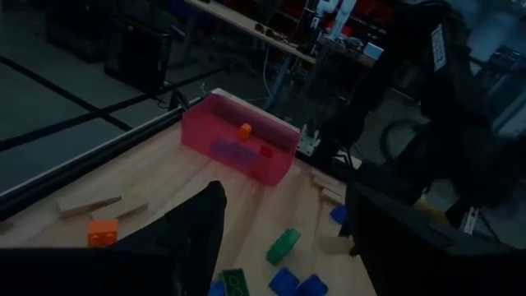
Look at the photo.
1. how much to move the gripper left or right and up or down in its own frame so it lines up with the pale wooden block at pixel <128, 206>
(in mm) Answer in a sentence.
To center the pale wooden block at pixel <128, 206> on the tool axis, the gripper moves 212 millimeters to the left and 156 millimeters down.
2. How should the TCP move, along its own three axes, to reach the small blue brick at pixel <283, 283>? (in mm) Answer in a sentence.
Using the gripper's own axes, the move from the fingertips to the small blue brick at pixel <283, 283> is 16 millimeters to the right, 252 millimeters down and 195 millimeters forward.
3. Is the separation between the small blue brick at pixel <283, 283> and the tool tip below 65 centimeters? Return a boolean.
True
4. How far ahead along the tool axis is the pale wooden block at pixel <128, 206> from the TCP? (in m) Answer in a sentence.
The forward offset of the pale wooden block at pixel <128, 206> from the gripper's fingertips along the approach axis is 0.241 meters.
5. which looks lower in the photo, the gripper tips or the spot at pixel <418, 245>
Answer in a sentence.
The spot at pixel <418, 245> is lower in the photo.
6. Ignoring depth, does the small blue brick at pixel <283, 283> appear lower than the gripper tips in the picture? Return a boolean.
True.
